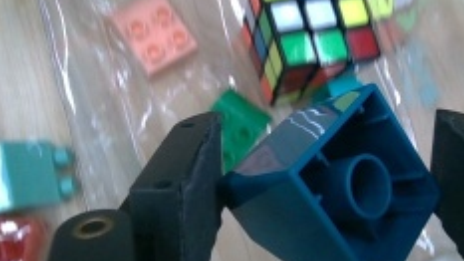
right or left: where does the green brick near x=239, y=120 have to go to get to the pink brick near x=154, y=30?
left

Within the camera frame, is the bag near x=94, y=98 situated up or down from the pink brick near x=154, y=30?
down

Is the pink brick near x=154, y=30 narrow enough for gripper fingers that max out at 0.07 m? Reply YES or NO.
YES

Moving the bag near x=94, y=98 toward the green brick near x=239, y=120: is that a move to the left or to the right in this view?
right

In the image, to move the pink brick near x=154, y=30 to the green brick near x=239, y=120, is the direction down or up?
down

